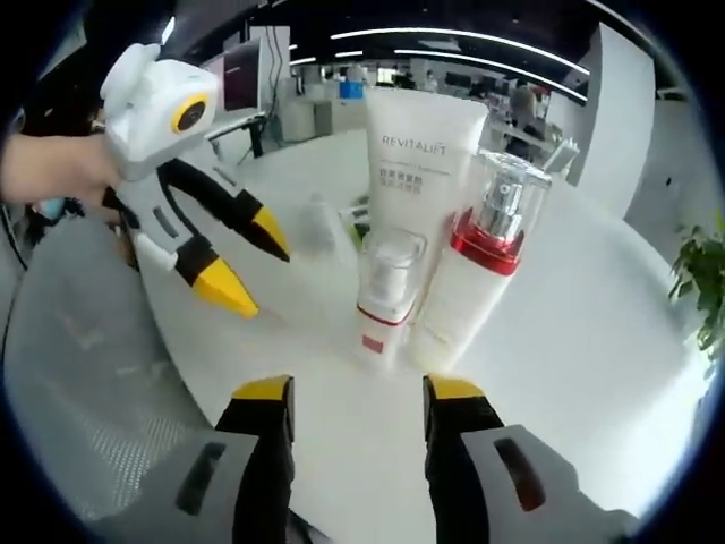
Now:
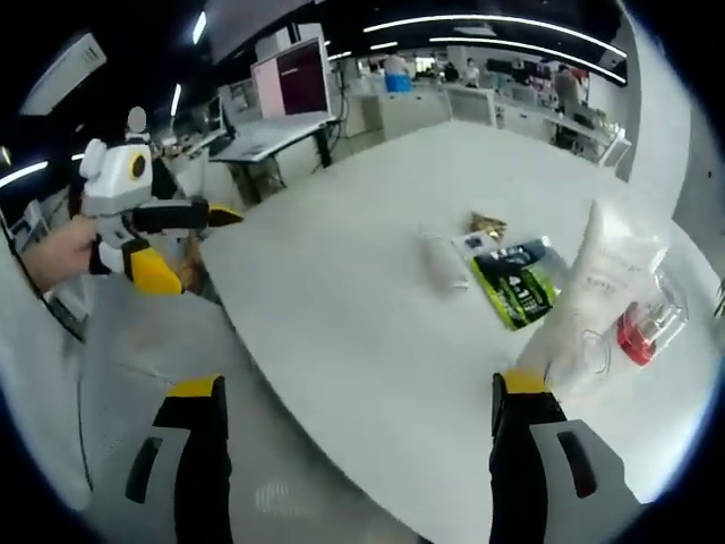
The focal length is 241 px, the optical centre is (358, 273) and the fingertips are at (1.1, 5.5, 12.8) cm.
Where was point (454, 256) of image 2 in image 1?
[331, 220]
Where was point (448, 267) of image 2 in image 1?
[319, 225]
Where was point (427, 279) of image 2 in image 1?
[303, 239]
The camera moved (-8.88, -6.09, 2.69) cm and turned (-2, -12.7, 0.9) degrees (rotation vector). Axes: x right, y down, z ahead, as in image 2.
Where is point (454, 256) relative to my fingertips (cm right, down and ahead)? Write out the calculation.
Match in image 1: (331, 220)
Lens distortion: too large to triangulate
Depth ≈ 31.3 cm
Right of the camera ≈ 13.3 cm
Down from the camera ≈ -2.3 cm
From the fingertips = (right, down, depth) - fingertips = (13.3, -2.3, 31.3) - (1.1, 5.5, 12.8) = (12.2, -7.8, 18.5) cm
Would closing now pinch that exact spot? no
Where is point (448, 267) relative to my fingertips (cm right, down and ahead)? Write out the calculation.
Match in image 1: (319, 225)
Lens distortion: small
With the camera's turn undone = (319, 225) rotated by (2, 12.7, -0.9) degrees = (372, 217)
Parallax in x = 372 - 448 = -76 px
Pixels from centre = 372 - 358 = 14 px
Depth = (focal length · move right - pixels from centre · move ahead) / parallax = (241 · (-8.88) - 14 · 2.69) / (-76) = (-2140.08 - 37.66) / (-76) = -2177.74 / (-76) = 28.7 cm
Right of the camera ≈ 11.2 cm
Down from the camera ≈ -0.7 cm
From the fingertips = (right, down, depth) - fingertips = (11.2, -0.7, 28.7) - (1.1, 5.5, 12.8) = (10.1, -6.2, 15.9) cm
Would closing now pinch that exact spot? no
